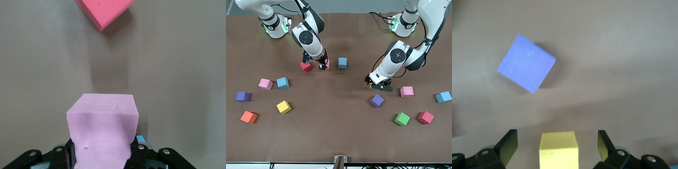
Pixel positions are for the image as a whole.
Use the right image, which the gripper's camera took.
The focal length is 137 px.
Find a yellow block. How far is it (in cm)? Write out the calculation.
Position in the image: (558, 149)
Edge pixels: (539, 150), (578, 150)
Span in the image = 578 - 539 = 39 px
Actual span ≈ 6.1 cm
Distance = focal length * actual span / span in the image = 137 * 6.1 / 39 = 21.4 cm
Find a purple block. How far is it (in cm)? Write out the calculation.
Position in the image: (526, 63)
Edge pixels: (507, 51), (546, 76)
Span in the image = sqrt((546 - 507)^2 + (76 - 51)^2) = 46 px
Actual span ≈ 6.2 cm
Distance = focal length * actual span / span in the image = 137 * 6.2 / 46 = 18.5 cm
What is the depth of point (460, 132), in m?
0.251
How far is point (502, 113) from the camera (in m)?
0.253
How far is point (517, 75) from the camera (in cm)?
18.9
